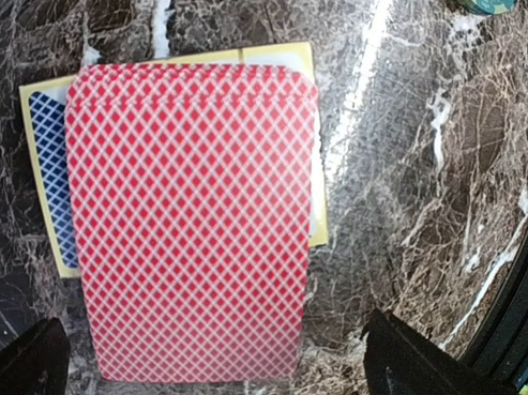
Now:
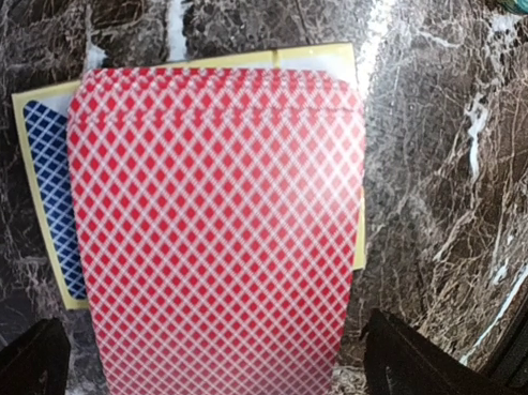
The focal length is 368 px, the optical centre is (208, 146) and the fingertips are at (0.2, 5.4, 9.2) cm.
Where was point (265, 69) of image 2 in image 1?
[231, 64]
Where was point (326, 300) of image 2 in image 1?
[292, 273]
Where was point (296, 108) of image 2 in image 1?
[252, 94]
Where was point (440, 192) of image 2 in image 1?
[405, 179]
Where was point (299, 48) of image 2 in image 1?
[261, 47]
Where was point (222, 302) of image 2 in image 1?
[200, 272]
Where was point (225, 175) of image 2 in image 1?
[193, 149]
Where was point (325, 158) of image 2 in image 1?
[278, 137]
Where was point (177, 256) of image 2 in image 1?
[162, 229]
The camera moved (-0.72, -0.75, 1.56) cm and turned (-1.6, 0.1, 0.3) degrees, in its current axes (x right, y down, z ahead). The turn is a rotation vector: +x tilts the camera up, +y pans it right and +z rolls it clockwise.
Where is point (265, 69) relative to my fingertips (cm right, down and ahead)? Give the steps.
In image 1: (231, 64)
Lens distortion: small
Corrected for the turn = (231, 64) rotated by (1.6, -0.1, -0.3) degrees = (230, 53)
Parallax in x = 230 − 265 = -35 px
Pixels from centre = 230 − 208 = 22 px
Depth = (focal length × move right − pixels from centre × move ahead) ÷ parallax = (368 × (-0.72) − 22 × 1.56) ÷ (-35) = (-264.96 − 34.32) ÷ (-35) = -299.28 ÷ (-35) = 8.6 cm
Right of the camera = (x − centre x) × depth ÷ focal length = (265 − 208) × 8.6 ÷ 368 = 1.3 cm
Down from the camera = (y − centre y) × depth ÷ focal length = (69 − 146) × 8.6 ÷ 368 = -1.8 cm
Offset = (right, down, depth) − fingertips = (1.3, -1.8, 8.6) − (0.2, 5.4, 9.2) = (1.1, -7.2, -0.6) cm
Would the fingertips close on that exact spot? no
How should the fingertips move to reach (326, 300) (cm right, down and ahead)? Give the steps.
In image 1: (292, 273)
Lens distortion: too large to triangulate
Depth ≈ 8.1 cm
Right of the camera ≈ 2.9 cm
Down from the camera ≈ 3.7 cm
Offset = (right, down, depth) − fingertips = (2.9, 3.7, 8.1) − (0.2, 5.4, 9.2) = (2.7, -1.7, -1.1) cm
Would the fingertips close on that exact spot? no
